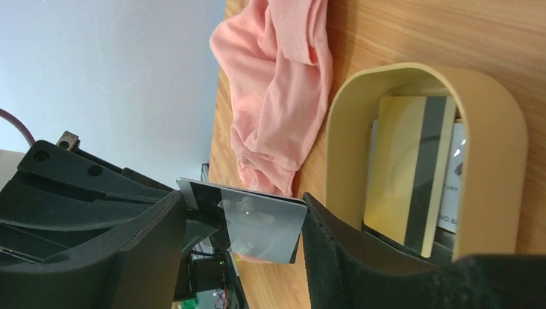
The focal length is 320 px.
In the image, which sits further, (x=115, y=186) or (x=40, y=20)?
(x=40, y=20)

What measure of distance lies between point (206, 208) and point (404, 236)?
0.12 metres

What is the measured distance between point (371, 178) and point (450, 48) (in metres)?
0.09

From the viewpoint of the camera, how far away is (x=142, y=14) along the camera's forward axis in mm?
604

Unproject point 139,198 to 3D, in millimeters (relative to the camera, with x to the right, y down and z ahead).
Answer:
(-72, 23, 167)

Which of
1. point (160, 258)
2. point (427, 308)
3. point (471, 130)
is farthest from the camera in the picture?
point (471, 130)

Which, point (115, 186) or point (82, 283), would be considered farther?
point (115, 186)

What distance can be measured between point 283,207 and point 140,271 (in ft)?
0.22

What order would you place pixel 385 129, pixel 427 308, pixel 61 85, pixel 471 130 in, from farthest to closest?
pixel 61 85 > pixel 385 129 > pixel 471 130 > pixel 427 308

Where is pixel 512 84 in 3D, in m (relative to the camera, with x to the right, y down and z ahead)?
(0.110, -0.032, 0.153)

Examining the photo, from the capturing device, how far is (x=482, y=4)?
0.16m

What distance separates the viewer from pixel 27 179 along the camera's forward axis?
0.17 meters

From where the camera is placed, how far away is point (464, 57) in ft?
0.57

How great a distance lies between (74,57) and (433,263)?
2.259 feet

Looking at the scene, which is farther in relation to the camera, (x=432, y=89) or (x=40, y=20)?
(x=40, y=20)

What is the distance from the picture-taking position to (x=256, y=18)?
0.35 metres

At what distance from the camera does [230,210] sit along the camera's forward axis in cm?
14.6

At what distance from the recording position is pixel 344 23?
26.7 cm

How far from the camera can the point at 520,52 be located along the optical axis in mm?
149

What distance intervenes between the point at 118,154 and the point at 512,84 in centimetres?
77.0

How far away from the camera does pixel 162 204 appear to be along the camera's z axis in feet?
0.39

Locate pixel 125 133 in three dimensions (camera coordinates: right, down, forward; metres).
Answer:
(-0.344, -0.048, 0.727)

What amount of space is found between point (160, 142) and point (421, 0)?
26.84 inches
